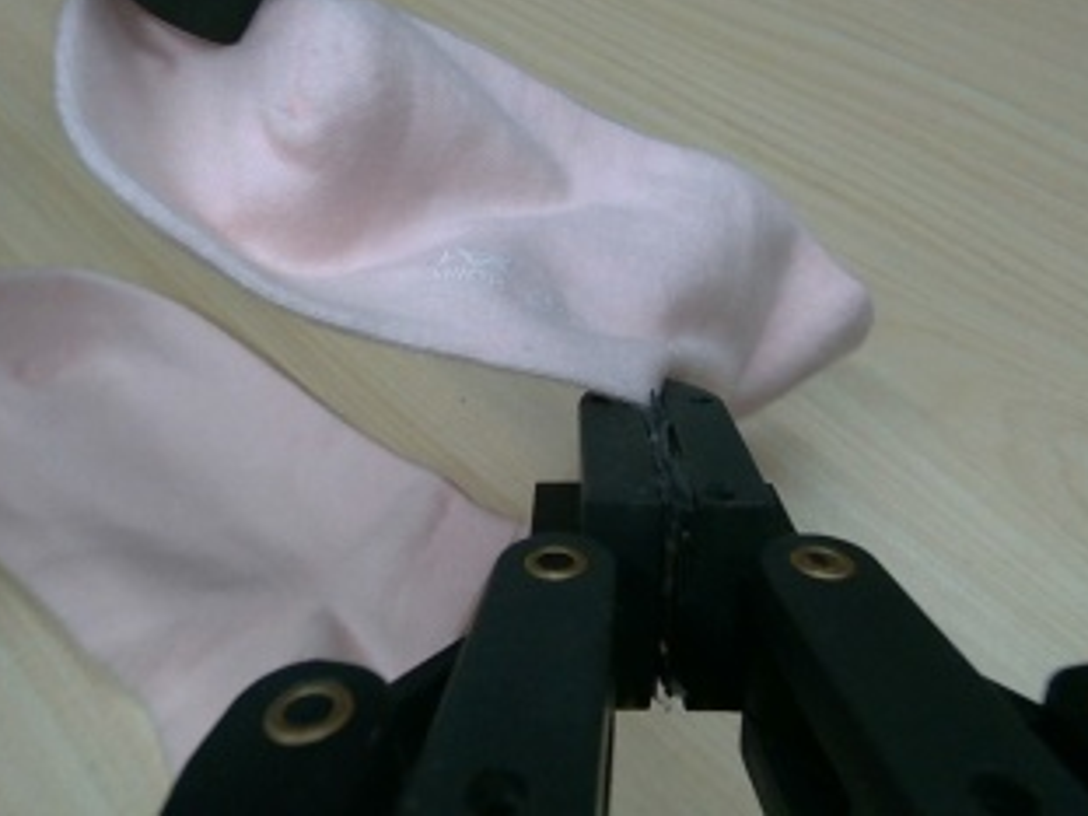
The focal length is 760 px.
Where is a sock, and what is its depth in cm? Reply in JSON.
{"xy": [232, 544], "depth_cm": 18.8}
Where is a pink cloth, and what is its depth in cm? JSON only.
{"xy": [397, 187], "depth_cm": 10.8}
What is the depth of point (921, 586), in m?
0.18
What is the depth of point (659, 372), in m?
0.11
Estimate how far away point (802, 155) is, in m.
0.25
